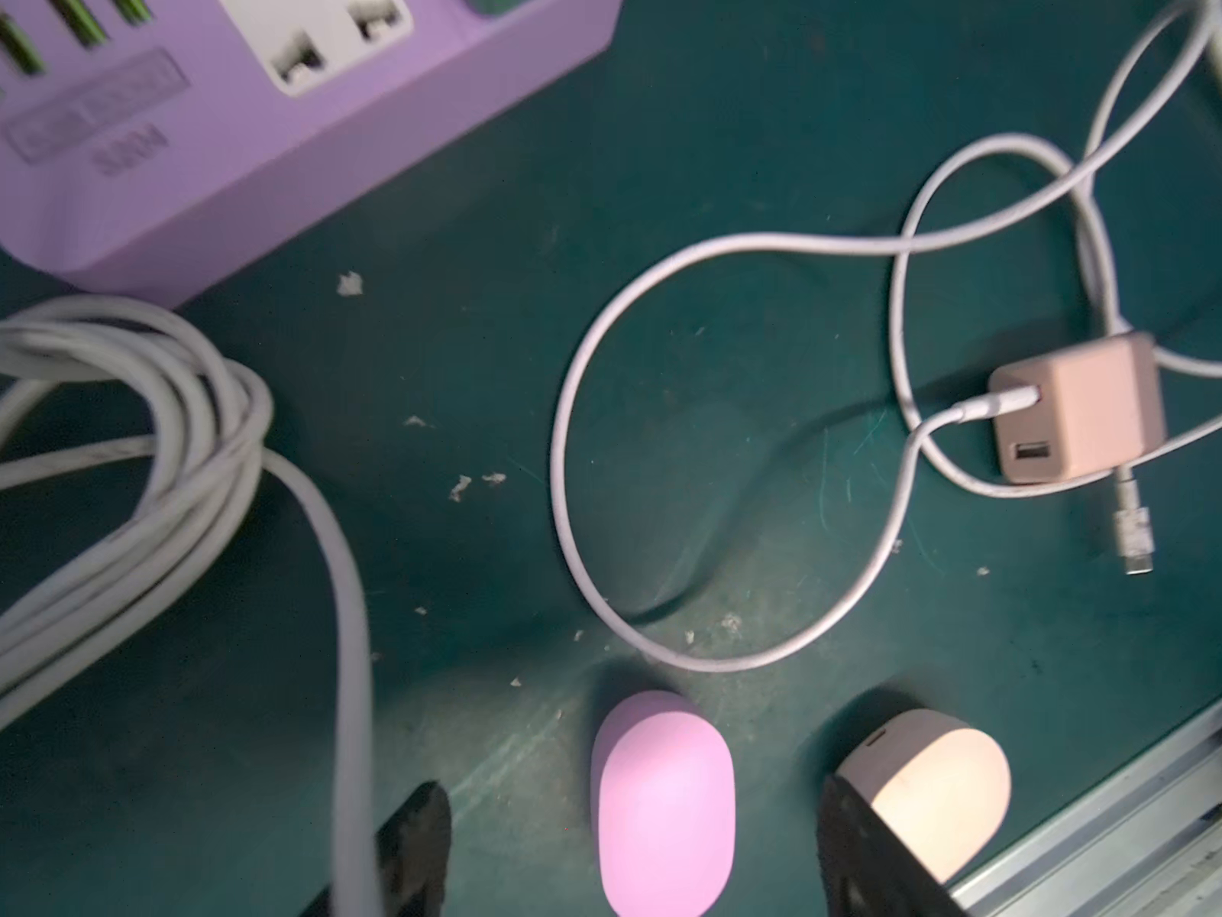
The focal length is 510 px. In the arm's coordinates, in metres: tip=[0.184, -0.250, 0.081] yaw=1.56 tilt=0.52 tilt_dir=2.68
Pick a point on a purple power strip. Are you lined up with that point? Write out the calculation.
Purple power strip: at (140, 166)
Going straight down, the gripper lands at: (580, 667)
Offset right in the image ≈ -0.096 m
Offset up in the image ≈ 0.116 m
Image right, in the arm's axes = (cos(yaw), sin(yaw)) = (cos(1.56), sin(1.56)) = (0.011, 1.000)
Image up, in the arm's axes = (-sin(yaw), cos(yaw)) = (-1.000, 0.011)
Move = offset right × image right + offset up × image up = -0.096 × (0.011, 1.000) + 0.116 × (-1.000, 0.011) = (-0.117, -0.095) m
Goal = tip + move = (0.184, -0.250) + (-0.117, -0.095) = (0.067, -0.345) m
Length of the move = √((-0.117)² + (-0.095)²) = 0.151 m
Lined up (within 0.02 m)? 0.151 ≥ 0.02, so no
